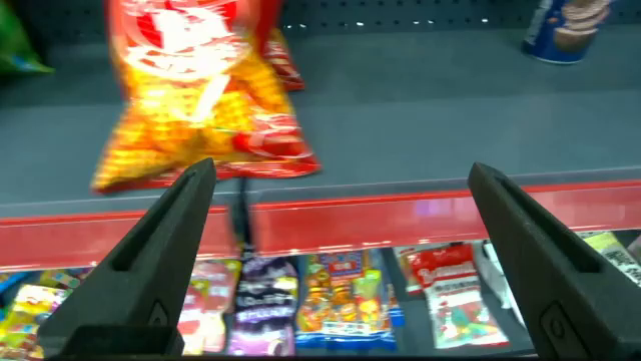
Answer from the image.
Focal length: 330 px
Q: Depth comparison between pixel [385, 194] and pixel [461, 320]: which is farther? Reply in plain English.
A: That's pixel [461, 320].
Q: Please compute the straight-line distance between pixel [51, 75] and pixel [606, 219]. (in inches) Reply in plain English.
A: My estimate is 21.0 inches.
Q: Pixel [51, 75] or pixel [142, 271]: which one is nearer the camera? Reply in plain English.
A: Pixel [142, 271] is in front.
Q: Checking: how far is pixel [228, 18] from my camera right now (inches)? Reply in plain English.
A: 8.4 inches from the camera.
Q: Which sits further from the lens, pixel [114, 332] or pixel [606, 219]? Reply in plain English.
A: Pixel [606, 219] lies farther out.
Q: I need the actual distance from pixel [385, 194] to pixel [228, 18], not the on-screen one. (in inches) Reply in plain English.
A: Around 6.1 inches, point to point.
